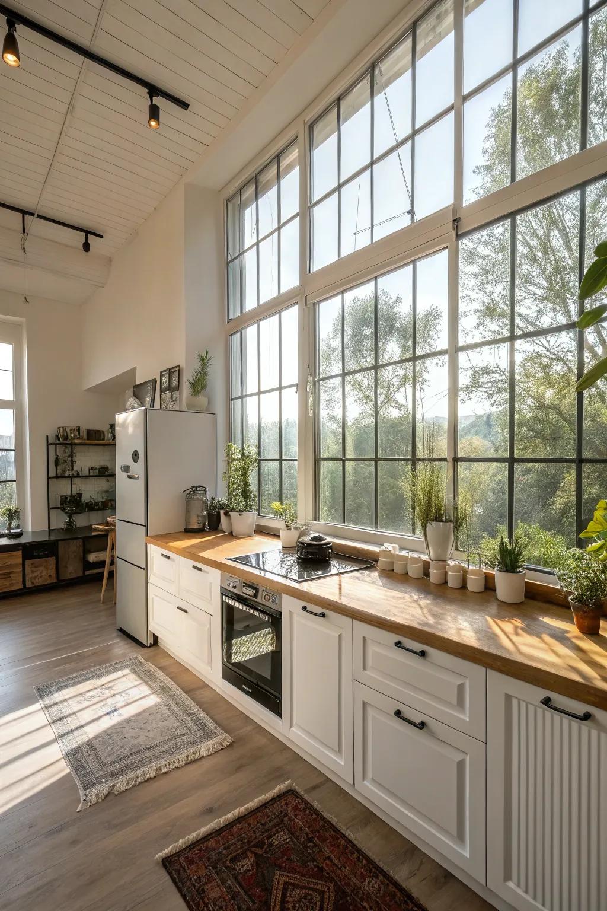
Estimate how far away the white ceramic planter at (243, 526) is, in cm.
327.5
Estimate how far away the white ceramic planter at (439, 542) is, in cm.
200.0
